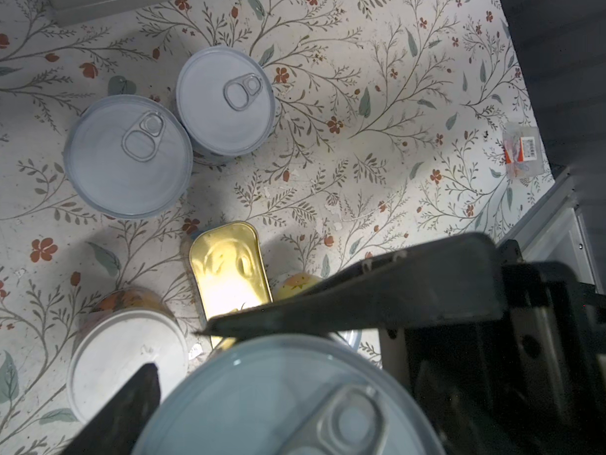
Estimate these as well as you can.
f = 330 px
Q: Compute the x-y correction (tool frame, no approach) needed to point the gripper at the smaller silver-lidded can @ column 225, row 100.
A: 4.2 centimeters to the left / 3.3 centimeters up
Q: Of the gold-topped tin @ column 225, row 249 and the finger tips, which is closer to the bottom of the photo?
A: the finger tips
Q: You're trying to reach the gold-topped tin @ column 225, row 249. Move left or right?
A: left
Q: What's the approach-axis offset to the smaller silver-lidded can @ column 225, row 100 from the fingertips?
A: 18.4 centimeters
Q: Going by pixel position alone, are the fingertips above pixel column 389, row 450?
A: yes
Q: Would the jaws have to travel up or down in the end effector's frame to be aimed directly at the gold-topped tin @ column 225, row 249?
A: down
